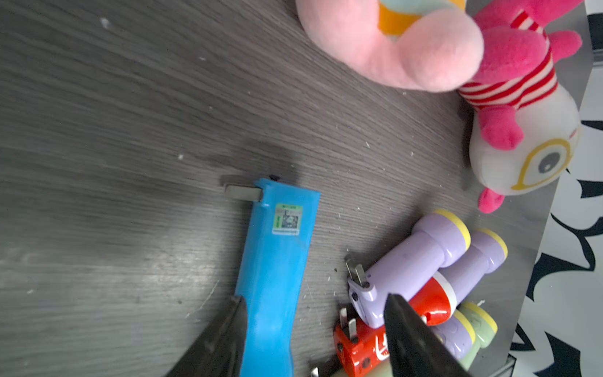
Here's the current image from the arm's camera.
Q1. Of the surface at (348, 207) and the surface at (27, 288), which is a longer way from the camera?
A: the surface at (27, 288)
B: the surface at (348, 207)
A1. B

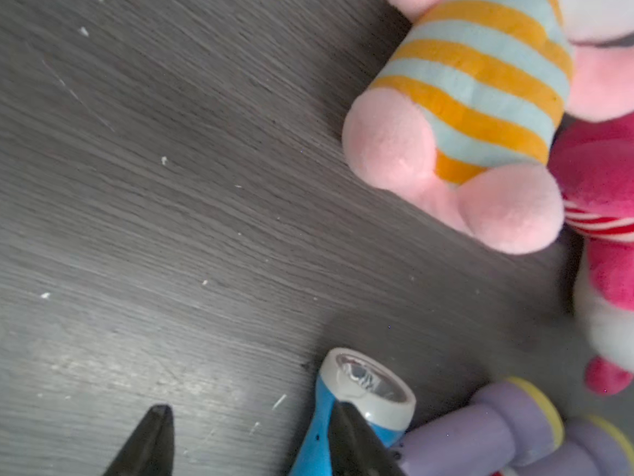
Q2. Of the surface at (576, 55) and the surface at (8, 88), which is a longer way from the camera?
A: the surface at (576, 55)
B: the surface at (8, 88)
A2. A

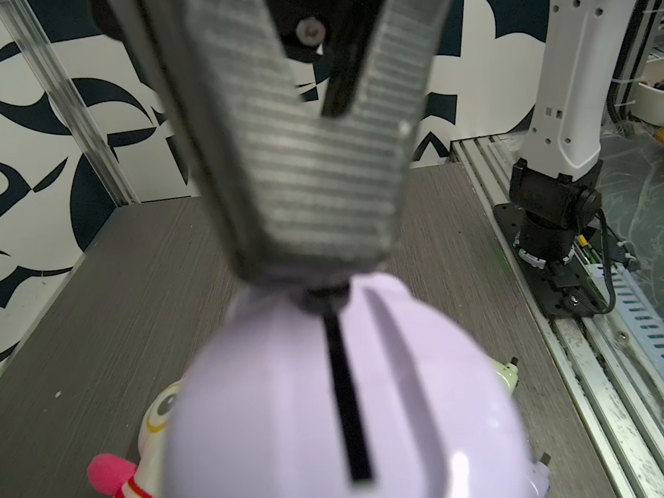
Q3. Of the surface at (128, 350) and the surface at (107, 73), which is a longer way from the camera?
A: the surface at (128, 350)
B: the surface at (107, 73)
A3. B

